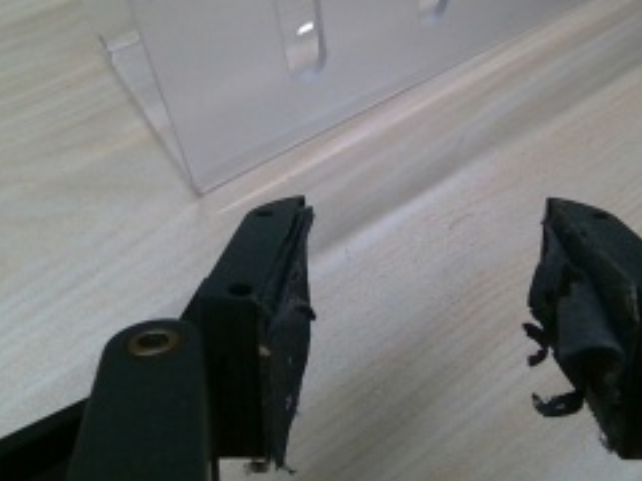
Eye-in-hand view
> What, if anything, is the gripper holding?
Nothing
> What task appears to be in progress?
Unclear from this photo
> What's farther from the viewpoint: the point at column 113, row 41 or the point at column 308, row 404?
point at column 113, row 41
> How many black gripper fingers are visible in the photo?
There are two black gripper fingers visible.
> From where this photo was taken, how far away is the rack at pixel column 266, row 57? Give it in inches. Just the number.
5.2
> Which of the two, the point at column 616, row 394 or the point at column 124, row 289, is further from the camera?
point at column 124, row 289
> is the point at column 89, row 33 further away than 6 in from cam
yes
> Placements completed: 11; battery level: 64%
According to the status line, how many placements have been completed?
According to the status line, 11 placements have been completed.
